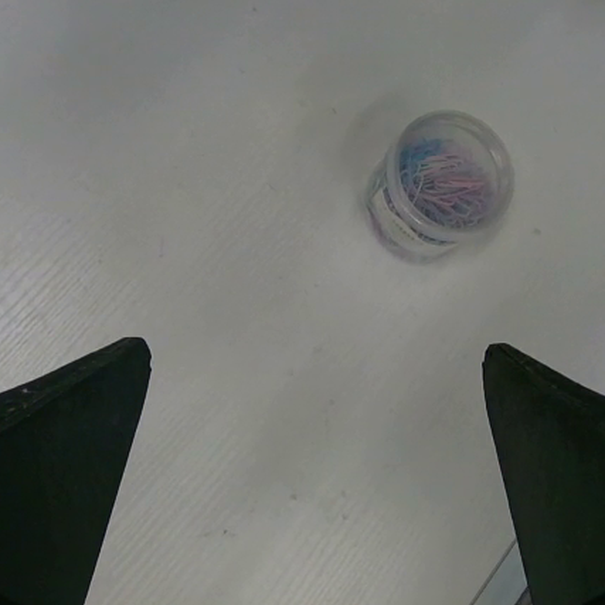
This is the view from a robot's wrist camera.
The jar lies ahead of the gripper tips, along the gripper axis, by 108mm.
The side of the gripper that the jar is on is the right.
